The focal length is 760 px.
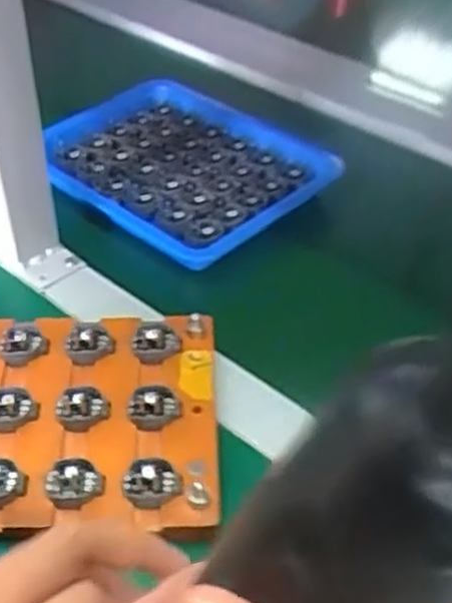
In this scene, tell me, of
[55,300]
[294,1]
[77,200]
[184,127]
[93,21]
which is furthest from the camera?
[294,1]

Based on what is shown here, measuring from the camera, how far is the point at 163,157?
0.65 meters

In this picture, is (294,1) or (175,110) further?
(294,1)

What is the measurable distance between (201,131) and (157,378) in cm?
30.2

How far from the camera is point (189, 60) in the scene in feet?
2.78

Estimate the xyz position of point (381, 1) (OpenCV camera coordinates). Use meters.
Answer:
(0.202, -0.392, 1.088)

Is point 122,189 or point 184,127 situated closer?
point 122,189

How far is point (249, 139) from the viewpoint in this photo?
0.66 meters

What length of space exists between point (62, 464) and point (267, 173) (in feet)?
1.09

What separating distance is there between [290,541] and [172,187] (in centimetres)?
50.4

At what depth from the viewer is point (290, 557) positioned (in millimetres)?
122

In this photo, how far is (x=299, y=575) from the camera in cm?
12.2

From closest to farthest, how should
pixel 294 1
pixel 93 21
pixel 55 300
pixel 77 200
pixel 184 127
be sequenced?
pixel 55 300
pixel 77 200
pixel 184 127
pixel 93 21
pixel 294 1

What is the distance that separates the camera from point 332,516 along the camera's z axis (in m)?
0.12

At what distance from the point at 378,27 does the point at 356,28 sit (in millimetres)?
71

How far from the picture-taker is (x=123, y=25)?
2.937ft

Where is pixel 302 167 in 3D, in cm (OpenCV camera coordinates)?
(6.0, -10.5, 63.7)

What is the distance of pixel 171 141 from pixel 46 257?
0.599ft

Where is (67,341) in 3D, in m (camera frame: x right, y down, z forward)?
(-0.095, 0.024, 0.452)

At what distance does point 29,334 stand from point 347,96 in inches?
21.20

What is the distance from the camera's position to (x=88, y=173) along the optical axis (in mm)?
624

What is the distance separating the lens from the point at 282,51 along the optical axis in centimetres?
94.5
